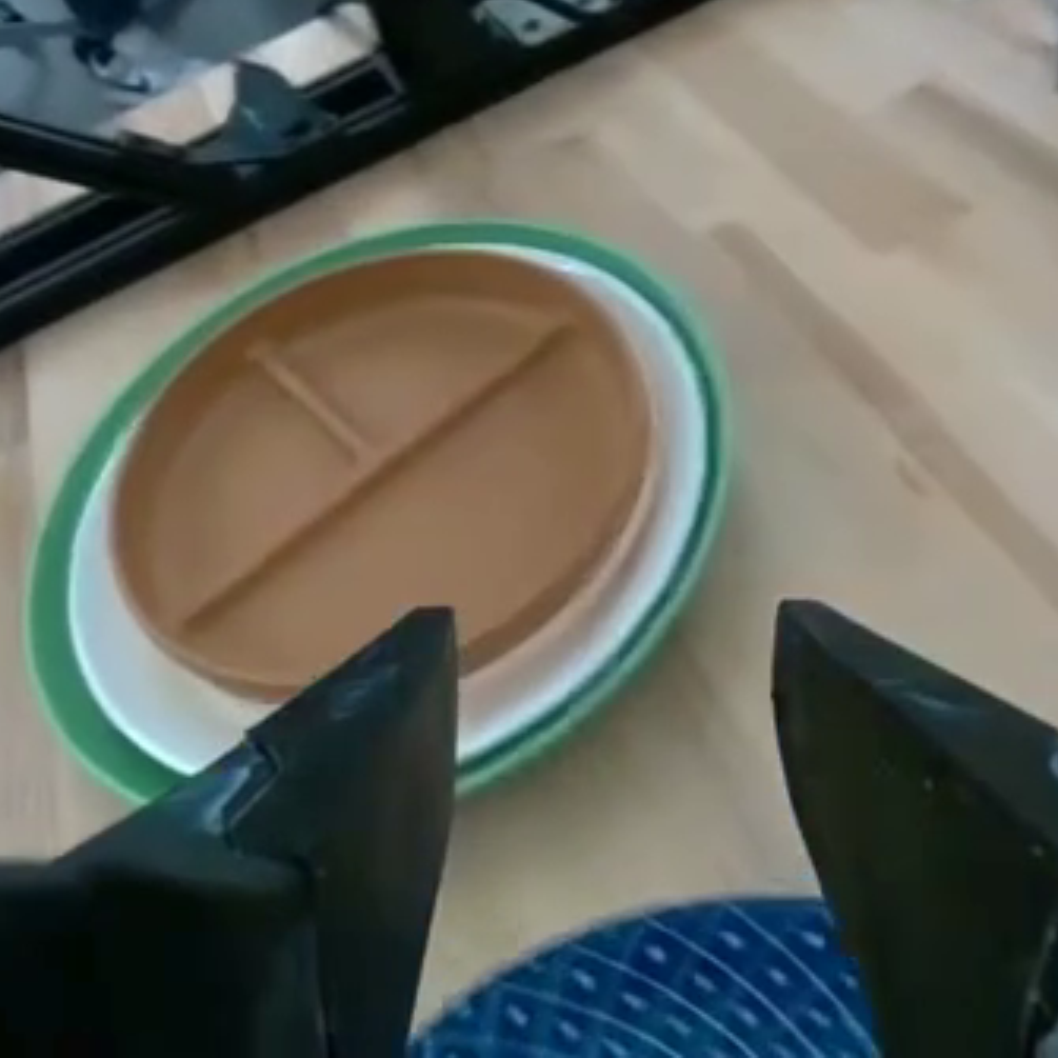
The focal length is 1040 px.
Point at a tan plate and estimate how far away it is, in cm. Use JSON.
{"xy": [386, 459], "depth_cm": 36.3}
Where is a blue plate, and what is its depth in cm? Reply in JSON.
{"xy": [718, 980], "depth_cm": 20.4}
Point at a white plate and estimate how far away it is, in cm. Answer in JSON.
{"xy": [184, 721], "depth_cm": 30.8}
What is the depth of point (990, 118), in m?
0.42
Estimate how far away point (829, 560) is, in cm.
32.0
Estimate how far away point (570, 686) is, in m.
0.28
